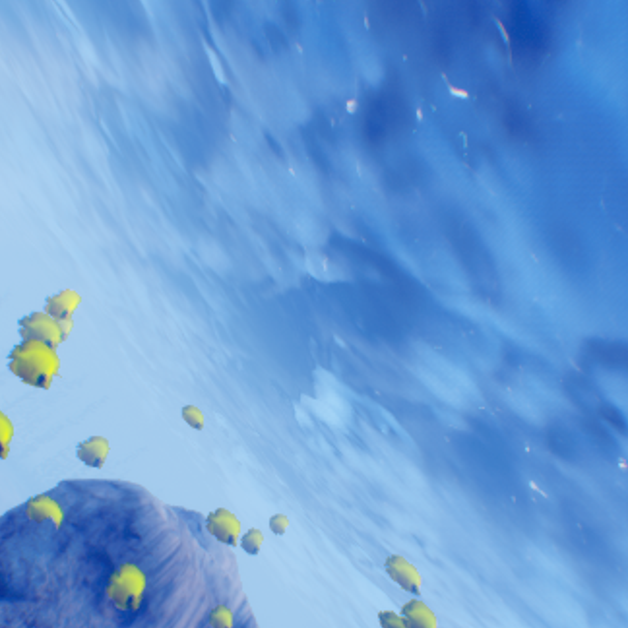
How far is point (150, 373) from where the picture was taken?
168 ft

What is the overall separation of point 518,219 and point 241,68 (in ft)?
21.8

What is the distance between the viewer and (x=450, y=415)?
46.1 feet

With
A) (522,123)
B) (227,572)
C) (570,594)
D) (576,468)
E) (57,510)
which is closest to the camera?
(57,510)

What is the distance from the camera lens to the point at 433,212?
10734mm

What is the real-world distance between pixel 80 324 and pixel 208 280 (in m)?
59.5

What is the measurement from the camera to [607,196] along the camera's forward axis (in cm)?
799

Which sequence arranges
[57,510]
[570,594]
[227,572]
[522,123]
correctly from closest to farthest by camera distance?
1. [57,510]
2. [522,123]
3. [227,572]
4. [570,594]

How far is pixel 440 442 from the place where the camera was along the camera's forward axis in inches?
599

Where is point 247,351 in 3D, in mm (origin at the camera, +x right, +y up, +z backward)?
(-2653, -1601, -24253)

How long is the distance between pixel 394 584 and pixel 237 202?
19.4 metres

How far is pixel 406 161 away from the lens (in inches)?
417

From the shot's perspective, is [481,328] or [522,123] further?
[481,328]

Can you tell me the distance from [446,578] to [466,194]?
15686 mm

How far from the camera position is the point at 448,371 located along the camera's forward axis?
515 inches

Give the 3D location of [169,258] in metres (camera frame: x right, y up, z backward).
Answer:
(-5.85, 2.05, -25.36)

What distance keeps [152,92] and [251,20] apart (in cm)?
617

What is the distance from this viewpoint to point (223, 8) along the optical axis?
40.7 ft

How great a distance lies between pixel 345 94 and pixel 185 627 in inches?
346

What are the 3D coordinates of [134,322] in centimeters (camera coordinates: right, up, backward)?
(-1222, -80, -4197)

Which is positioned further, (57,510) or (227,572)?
(227,572)

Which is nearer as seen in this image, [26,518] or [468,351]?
[26,518]

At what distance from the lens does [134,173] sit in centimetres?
2249
